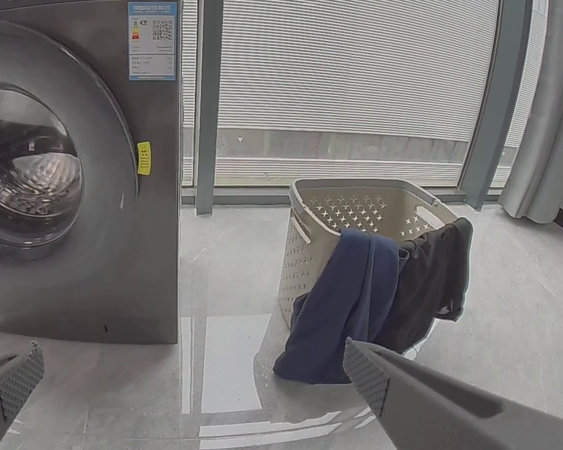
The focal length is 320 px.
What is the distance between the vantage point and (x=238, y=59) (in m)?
1.098

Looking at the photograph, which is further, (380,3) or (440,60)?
(440,60)

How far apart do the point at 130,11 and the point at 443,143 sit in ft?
5.418

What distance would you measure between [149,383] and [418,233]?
0.741 metres

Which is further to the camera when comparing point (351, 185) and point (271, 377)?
point (351, 185)

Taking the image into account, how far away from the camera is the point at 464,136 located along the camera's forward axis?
1.630 meters

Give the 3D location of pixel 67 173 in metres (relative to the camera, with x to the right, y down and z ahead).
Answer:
(-0.341, -0.080, 0.432)

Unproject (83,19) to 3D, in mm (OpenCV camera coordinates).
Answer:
(-242, -268, 305)

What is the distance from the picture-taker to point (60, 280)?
0.466 metres

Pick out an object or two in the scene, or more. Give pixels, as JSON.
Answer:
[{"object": "washer door", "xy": [10, 166]}]

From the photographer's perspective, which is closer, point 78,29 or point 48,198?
point 78,29

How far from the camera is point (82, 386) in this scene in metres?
0.546

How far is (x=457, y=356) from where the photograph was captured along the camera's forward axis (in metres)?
0.827

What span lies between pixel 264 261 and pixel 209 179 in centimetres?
37.2

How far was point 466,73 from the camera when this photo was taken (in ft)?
4.716

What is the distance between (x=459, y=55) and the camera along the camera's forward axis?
4.513ft

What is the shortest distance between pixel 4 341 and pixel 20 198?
39.4 centimetres

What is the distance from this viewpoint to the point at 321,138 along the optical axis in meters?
1.380
